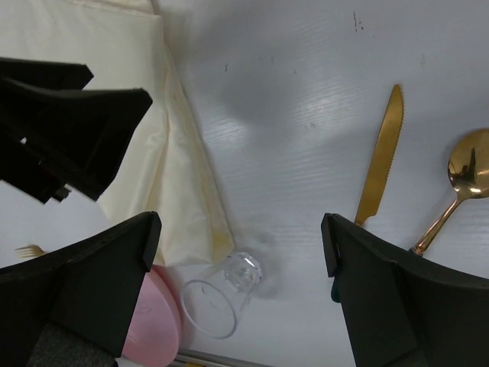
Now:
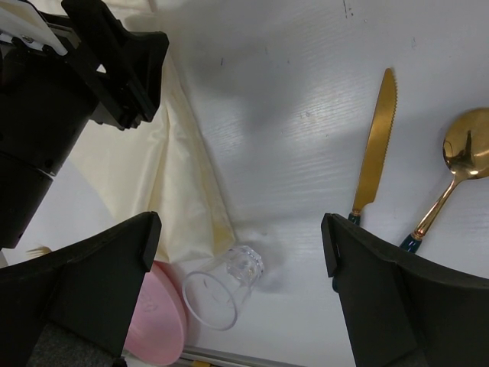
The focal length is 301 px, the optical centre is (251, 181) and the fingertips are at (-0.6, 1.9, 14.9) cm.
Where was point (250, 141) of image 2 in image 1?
[252, 148]
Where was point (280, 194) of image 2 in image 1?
[281, 203]
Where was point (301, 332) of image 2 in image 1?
[298, 338]
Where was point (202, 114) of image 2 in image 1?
[203, 120]
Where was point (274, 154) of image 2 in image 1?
[276, 163]
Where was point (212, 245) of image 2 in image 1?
[211, 252]
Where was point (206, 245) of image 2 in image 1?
[205, 251]
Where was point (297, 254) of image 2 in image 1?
[296, 262]
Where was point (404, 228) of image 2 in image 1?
[405, 243]
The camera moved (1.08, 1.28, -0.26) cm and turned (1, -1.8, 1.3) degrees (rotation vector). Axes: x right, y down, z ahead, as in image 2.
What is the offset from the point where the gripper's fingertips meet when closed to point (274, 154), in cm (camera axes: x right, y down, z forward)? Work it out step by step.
In image 1: (276, 163)
Lens distortion: small
Corrected for the turn = (276, 163) rotated by (-1, 1.8, -1.3) degrees = (285, 168)
Shift in y = 168 - 154 = 14 px
Pixels from centre = 168 - 181 = -13 px
Depth = (focal length × move down - pixels from centre × move ahead) / shift = (301 × 1.28 - (-13) × (-0.26)) / 14 = (385.28 - 3.38) / 14 = 381.9 / 14 = 27.3 cm
Right of the camera = (x - centre x) × depth / focal length = (274 - 251) × 27.3 / 301 = 2.1 cm
Down from the camera = (y - centre y) × depth / focal length = (154 - 181) × 27.3 / 301 = -2.4 cm
Offset = (right, down, depth) - fingertips = (2.1, -2.4, 27.3) - (-0.6, 1.9, 14.9) = (2.7, -4.3, 12.4) cm
Between the fingers? no
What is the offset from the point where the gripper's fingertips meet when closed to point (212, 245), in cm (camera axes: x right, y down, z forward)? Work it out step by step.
In image 1: (211, 252)
Lens distortion: small
Corrected for the turn = (211, 252) rotated by (-1, 1.8, -1.3) degrees = (222, 258)
Shift in y = 258 - 245 = 13 px
Pixels from centre = 258 - 181 = 77 px
Depth = (focal length × move down - pixels from centre × move ahead) / shift = (301 × 1.28 - 77 × (-0.26)) / 13 = (385.28 - (-20.02)) / 13 = 405.3 / 13 = 31.2 cm
Right of the camera = (x - centre x) × depth / focal length = (212 - 251) × 31.2 / 301 = -4.0 cm
Down from the camera = (y - centre y) × depth / focal length = (245 - 181) × 31.2 / 301 = 6.6 cm
Offset = (right, down, depth) - fingertips = (-4.0, 6.6, 31.2) - (-0.6, 1.9, 14.9) = (-3.4, 4.7, 16.3) cm
Between the fingers? no
